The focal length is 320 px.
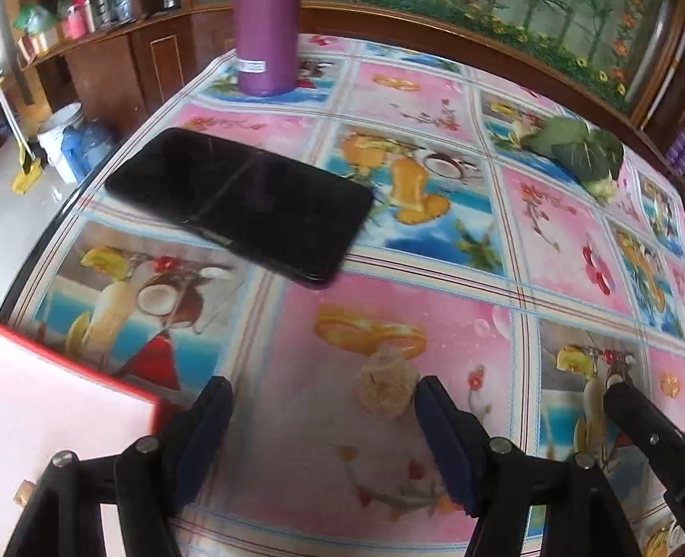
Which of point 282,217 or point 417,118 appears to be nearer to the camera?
point 282,217

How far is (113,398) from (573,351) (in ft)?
0.829

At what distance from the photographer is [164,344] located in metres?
0.132

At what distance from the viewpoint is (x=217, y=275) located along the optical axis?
15.5cm

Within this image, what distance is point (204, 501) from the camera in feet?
0.321

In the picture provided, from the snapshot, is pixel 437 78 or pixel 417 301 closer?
pixel 417 301

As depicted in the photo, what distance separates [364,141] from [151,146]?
6.38 inches

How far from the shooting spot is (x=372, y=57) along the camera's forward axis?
1.056 ft

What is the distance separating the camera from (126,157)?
0.186 meters

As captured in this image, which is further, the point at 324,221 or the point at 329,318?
the point at 324,221

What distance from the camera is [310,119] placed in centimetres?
24.4

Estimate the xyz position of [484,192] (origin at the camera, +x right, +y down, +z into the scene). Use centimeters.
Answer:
(11.0, -6.7, 22.1)

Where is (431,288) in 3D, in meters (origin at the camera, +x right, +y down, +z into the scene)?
(0.048, 0.005, 0.166)

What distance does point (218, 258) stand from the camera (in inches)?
6.34

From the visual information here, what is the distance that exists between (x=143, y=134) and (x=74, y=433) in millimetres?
221

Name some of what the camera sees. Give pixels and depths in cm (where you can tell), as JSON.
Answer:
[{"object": "purple bottle", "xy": [265, 19]}, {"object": "fruit-print tablecloth", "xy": [430, 303], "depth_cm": 16.1}, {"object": "black phone", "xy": [245, 199], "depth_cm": 16.9}]

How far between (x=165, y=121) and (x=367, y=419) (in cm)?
26.8

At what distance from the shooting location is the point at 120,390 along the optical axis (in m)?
0.087
